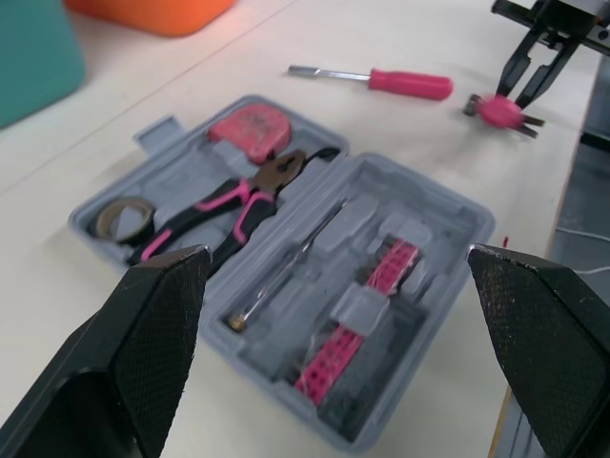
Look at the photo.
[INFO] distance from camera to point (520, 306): 8 cm
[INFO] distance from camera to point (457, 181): 33 cm
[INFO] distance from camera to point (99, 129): 35 cm
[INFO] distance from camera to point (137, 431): 6 cm
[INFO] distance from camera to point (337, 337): 22 cm
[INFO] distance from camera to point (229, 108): 34 cm
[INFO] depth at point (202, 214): 27 cm
